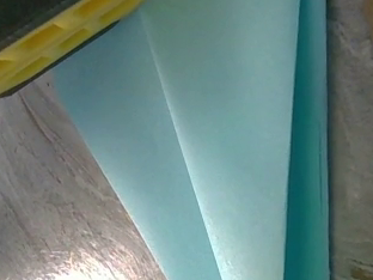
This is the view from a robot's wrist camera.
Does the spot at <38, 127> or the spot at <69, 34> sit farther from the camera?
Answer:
The spot at <38, 127>.
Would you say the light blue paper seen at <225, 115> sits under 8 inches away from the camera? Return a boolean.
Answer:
True
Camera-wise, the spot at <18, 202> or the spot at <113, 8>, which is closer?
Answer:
The spot at <113, 8> is the nearer one.
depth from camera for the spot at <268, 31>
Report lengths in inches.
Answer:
4 inches, roughly.
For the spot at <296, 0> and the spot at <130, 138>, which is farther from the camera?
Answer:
It would be the spot at <130, 138>.
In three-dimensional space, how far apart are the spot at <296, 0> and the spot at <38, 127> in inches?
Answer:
Estimated: 5 inches.
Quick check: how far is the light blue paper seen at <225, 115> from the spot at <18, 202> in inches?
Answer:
Approximately 5 inches.
